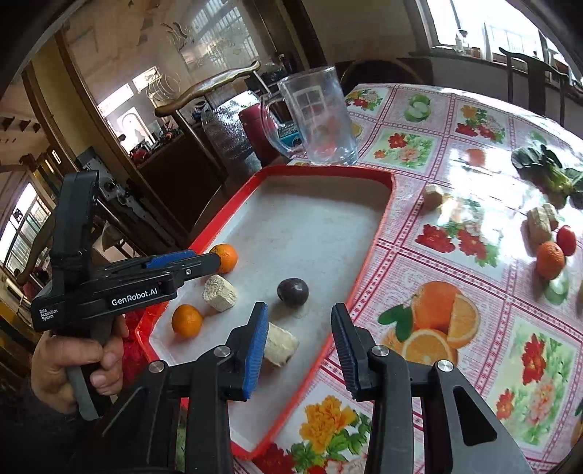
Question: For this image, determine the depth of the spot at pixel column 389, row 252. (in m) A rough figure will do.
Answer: 0.20 m or so.

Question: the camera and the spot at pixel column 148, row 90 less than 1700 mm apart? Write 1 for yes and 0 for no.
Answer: 0

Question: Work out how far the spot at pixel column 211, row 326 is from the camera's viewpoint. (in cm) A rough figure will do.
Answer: The camera is 21 cm from the spot at pixel column 211, row 326.

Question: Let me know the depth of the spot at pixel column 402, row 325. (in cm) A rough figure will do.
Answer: 16 cm or so.

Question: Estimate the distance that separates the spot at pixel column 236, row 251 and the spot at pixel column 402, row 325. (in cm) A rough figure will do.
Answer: 20 cm or so.

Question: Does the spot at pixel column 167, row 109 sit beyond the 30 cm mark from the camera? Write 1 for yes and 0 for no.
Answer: 1

